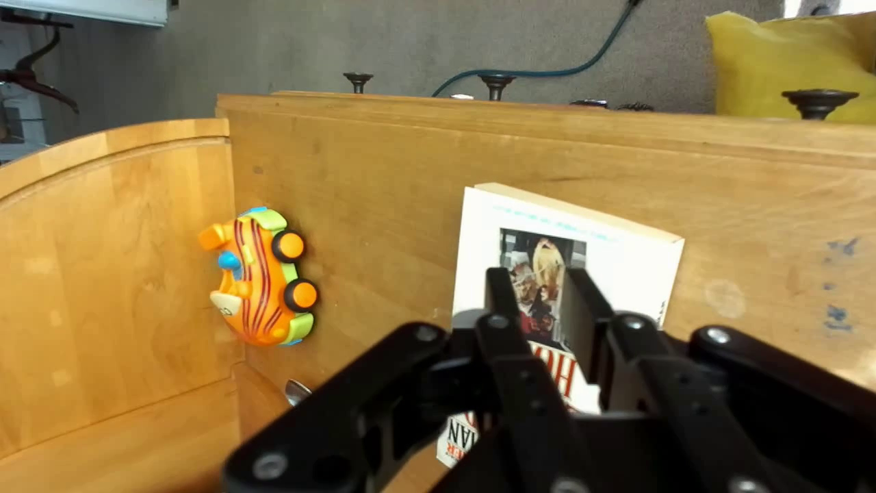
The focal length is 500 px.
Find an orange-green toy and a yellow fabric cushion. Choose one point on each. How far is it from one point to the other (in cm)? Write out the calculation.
Orange-green toy: at (263, 298), depth ~ 41.4 cm
Yellow fabric cushion: at (780, 55), depth ~ 39.4 cm
Gap in the image plane ~ 45.5 cm
Depth gap = 41.4 - 39.4 = 2.0 cm
Straight-line distance = sqrt(gap in the image plane**2 + depth gap**2) = sqrt(45.5**2 + 2.0**2) = 45.5 cm
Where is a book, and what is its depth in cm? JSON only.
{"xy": [534, 235], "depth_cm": 24.0}
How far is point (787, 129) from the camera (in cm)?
18.9
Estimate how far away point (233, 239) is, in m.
0.422
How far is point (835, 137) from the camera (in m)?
0.179
